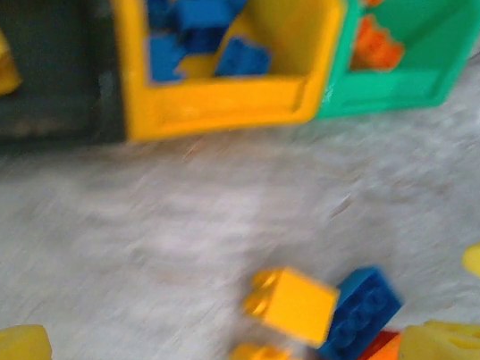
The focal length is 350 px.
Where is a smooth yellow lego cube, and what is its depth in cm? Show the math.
Position in the image: (289, 302)
Opposite edges: (253, 285), (331, 320)
Size in pixels = √((331 - 253)² + (320 - 285)²) = 85 px
Real size ≈ 4.9 cm
Distance = focal length · real size / size in pixels = 350 · 4.9 / 85 = 20.2 cm
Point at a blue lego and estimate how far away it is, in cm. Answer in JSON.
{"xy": [368, 303], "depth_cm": 22.5}
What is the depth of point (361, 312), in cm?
22.0
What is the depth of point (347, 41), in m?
0.201
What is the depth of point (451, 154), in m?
0.304
